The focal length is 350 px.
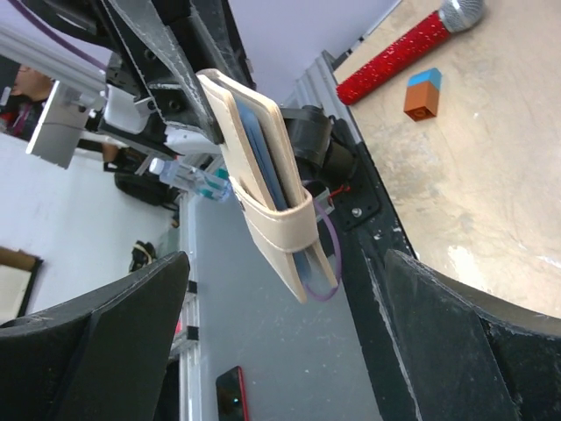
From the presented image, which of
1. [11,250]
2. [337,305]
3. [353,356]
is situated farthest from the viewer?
[11,250]

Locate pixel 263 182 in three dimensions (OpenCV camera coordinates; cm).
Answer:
(-0.9, -1.2, 12.8)

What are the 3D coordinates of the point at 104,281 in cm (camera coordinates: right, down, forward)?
(-125.0, 45.2, 234.1)

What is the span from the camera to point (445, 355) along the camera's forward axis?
91 millimetres

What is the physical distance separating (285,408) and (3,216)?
2.426 metres

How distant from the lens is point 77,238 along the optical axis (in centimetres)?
236.0

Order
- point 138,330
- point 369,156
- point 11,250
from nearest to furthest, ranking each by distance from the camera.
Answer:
point 138,330
point 369,156
point 11,250

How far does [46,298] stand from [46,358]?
2518 millimetres

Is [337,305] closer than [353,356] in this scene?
No

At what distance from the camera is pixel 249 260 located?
673mm

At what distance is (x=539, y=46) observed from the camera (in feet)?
1.257

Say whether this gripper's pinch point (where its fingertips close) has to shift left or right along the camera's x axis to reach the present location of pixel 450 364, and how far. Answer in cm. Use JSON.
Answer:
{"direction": "right", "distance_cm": 4.4}

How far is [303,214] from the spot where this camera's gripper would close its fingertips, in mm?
25

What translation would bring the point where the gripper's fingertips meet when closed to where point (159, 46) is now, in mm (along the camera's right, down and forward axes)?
(-58, -97, 10)

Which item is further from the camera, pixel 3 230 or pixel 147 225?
pixel 147 225

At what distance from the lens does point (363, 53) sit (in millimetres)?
610

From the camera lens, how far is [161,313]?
0.118 metres

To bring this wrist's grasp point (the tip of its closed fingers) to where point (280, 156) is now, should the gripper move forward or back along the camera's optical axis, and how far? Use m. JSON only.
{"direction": "back", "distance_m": 0.024}

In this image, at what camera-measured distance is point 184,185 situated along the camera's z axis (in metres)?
0.750

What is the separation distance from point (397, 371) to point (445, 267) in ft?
0.431

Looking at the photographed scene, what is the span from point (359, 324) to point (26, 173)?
106.48 inches

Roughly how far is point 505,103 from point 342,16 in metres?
0.372

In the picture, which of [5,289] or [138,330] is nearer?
[138,330]

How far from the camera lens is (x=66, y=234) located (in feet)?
7.608

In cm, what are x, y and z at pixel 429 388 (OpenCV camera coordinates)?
(4.2, 5.2, 10.2)

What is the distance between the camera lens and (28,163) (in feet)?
7.793

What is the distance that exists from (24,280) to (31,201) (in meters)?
0.566
